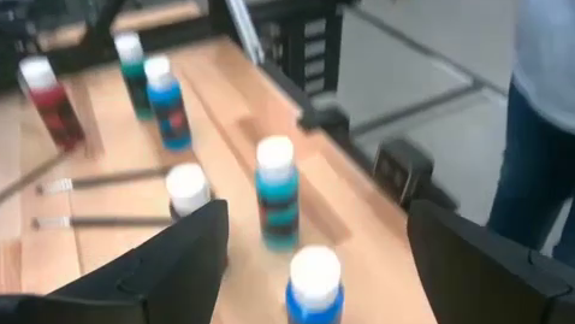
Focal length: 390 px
Prompt: To get the small red bottle near (45, 90) sliding toward the white cap near (315, 265), which side of it do I hit, right or left, camera view?
Response: Left

Prompt: Suppose a camera move to centre the small red bottle near (45, 90) is too small. Which side of centre will the small red bottle near (45, 90) still be on, right or left?
Response: Left

Prompt: Suppose you list the objects from nearest to farthest relative to the camera. Is the white cap near (315, 265) listed earlier than the small red bottle near (45, 90)?
Response: Yes

Prompt: A helper must lay a rope straight from the camera to one object. Which requires the longest rope, the small red bottle near (45, 90) or the white cap near (315, 265)?
Response: The small red bottle

Prompt: Scanning the photo from top to bottom, which of the small red bottle near (45, 90) or the lilac-blue bottle near (315, 289) would you reach first?
Response: The small red bottle

